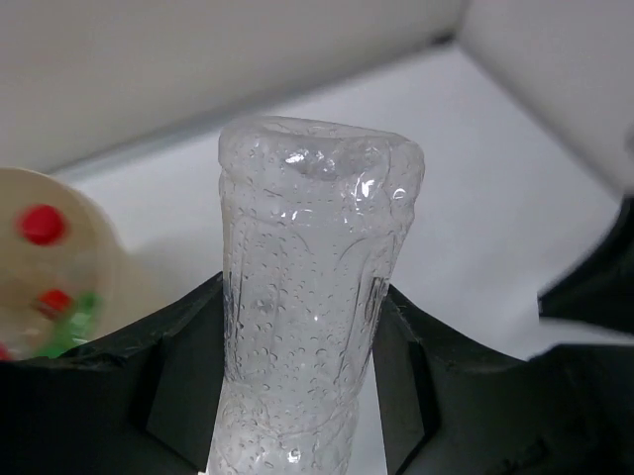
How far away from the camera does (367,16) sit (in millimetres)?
677

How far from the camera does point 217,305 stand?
12.2cm

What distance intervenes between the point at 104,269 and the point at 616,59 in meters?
0.680

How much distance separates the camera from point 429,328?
92 millimetres

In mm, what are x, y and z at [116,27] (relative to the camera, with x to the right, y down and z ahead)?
(-259, -276, 497)

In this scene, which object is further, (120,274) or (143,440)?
(120,274)

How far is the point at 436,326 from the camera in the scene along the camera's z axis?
0.094 meters

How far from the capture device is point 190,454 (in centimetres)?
10.0

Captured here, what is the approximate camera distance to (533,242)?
53.7cm

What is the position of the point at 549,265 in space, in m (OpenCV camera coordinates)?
(0.314, 0.033, 0.521)

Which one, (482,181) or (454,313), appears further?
(482,181)

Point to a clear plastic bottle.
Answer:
(315, 237)

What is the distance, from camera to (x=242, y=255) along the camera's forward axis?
0.125 metres

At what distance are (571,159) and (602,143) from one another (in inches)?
2.11

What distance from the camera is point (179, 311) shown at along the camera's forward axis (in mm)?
103

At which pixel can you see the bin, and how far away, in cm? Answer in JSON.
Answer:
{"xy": [89, 247], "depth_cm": 32.8}

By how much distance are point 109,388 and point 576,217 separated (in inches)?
25.27

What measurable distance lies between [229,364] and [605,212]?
623 millimetres

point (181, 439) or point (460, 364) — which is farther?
point (181, 439)
